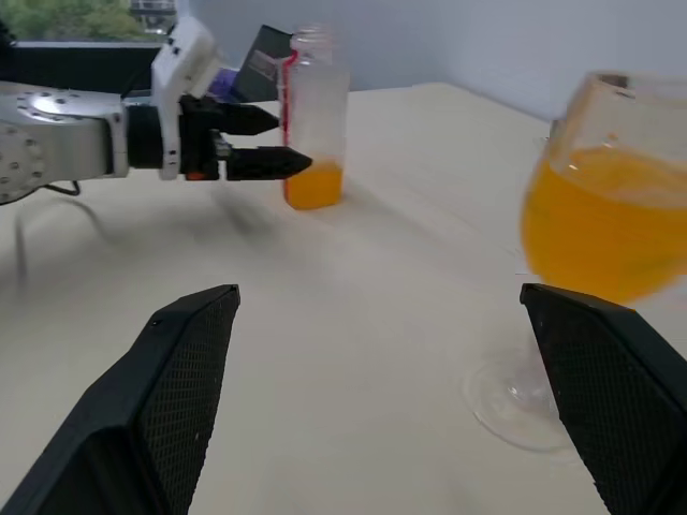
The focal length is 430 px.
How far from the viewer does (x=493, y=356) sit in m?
0.27

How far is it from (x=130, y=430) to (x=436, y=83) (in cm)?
91.6

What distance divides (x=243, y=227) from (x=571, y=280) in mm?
270

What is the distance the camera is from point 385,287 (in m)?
0.32

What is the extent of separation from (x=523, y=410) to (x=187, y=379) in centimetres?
21.6

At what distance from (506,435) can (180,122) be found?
0.29 m

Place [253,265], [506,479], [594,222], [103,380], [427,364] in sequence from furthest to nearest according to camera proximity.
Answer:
[253,265] > [427,364] > [506,479] > [594,222] > [103,380]

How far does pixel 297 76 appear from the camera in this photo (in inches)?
13.32

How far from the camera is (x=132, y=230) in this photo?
357mm

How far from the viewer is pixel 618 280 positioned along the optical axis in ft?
0.52

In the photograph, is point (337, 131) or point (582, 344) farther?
point (337, 131)

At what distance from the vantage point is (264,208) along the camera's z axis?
1.310 ft

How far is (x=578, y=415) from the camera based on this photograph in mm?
80

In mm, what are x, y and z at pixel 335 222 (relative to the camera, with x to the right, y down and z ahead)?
(-2, -33, 388)

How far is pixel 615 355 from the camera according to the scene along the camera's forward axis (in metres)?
0.07

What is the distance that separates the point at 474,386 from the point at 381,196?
23.9 centimetres

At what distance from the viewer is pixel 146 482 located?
0.198ft

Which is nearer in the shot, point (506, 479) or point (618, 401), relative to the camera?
point (618, 401)

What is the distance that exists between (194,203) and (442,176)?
27.4 cm

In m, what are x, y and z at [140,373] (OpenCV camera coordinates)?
(-0.030, 0.017, 0.064)

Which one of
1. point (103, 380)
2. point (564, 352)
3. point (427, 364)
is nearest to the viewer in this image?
point (103, 380)

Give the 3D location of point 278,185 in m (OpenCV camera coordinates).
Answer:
(-0.062, -0.077, 0.441)

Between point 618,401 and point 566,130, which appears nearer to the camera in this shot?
point 618,401
